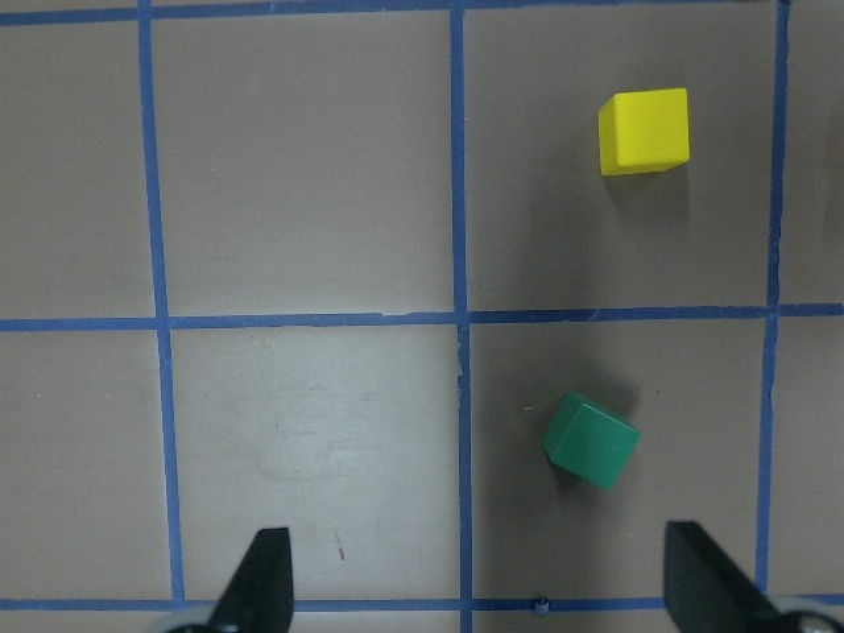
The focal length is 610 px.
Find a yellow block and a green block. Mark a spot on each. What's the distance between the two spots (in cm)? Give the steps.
Yellow block: pixel (642, 125), depth: about 41.4 cm
Green block: pixel (587, 441), depth: about 43.3 cm
Gap in the image plane: about 22.0 cm
Depth gap = 43.3 - 41.4 = 1.9 cm
Total distance = sqrt(gap in the image plane^2 + depth gap^2) = sqrt(22.0^2 + 1.9^2) = 22.1 cm
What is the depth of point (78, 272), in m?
0.48
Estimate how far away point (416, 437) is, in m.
0.49
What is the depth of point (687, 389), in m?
0.48
